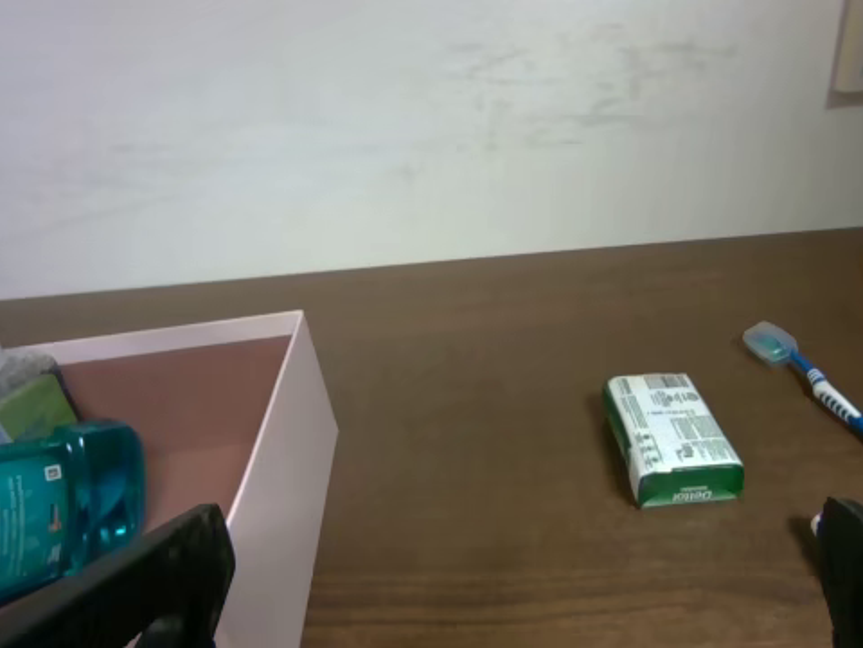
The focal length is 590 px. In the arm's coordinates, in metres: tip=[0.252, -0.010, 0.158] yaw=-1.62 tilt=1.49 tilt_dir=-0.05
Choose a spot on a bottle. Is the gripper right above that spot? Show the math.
Bottle: pixel (40, 497)
Spot straight below the gripper: below the picture
Error right in the picture: about -0.226 m
Error up in the picture: about 0.127 m
Picture right, in the arm's axes = (cos(yaw), sin(yaw)) = (cos(-1.62), sin(-1.62)) = (-0.049, -0.999)
Picture up, in the arm's axes = (-sin(yaw), cos(yaw)) = (0.999, -0.049)
Move = error right * picture right + error up * picture up = -0.226 * (-0.049, -0.999) + 0.127 * (0.999, -0.049) = (0.138, 0.220) m
Target = tip + move = (0.252, -0.010) + (0.138, 0.220) = (0.390, 0.210) m
Distance to move = sqrt(0.138^2 + 0.220^2) = 0.260 m
Lined up (within 0.02 m)? 0.260 >= 0.02, so no
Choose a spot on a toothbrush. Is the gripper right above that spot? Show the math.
Toothbrush: pixel (768, 341)
Spot straight below the gripper: below the picture
Error right in the picture: about 0.177 m
Error up in the picture: about 0.299 m
Picture right, in the arm's axes = (cos(yaw), sin(yaw)) = (cos(-1.62), sin(-1.62)) = (-0.049, -0.999)
Picture up, in the arm's axes = (-sin(yaw), cos(yaw)) = (0.999, -0.049)
Move = error right * picture right + error up * picture up = 0.177 * (-0.049, -0.999) + 0.299 * (0.999, -0.049) = (0.290, -0.191) m
Target = tip + move = (0.252, -0.010) + (0.290, -0.191) = (0.542, -0.201) m
Distance to move = sqrt(0.290^2 + (-0.191)^2) = 0.347 m
Lined up (within 0.02 m)? 0.347 >= 0.02, so no
